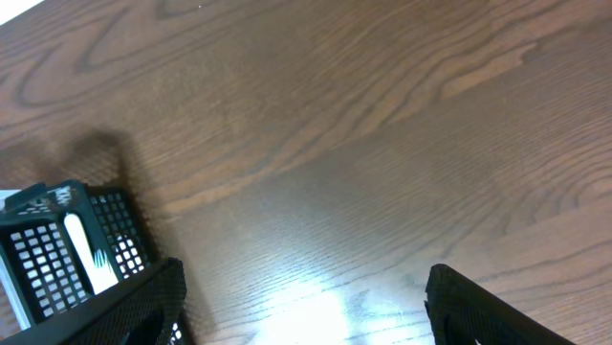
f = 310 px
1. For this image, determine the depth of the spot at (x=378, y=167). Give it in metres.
The spot at (x=378, y=167) is at a depth of 0.384 metres.
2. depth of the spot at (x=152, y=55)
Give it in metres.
Seen from the camera, the spot at (x=152, y=55) lies at a depth of 0.411 metres.
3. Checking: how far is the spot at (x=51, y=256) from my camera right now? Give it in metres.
The spot at (x=51, y=256) is at a depth of 0.402 metres.
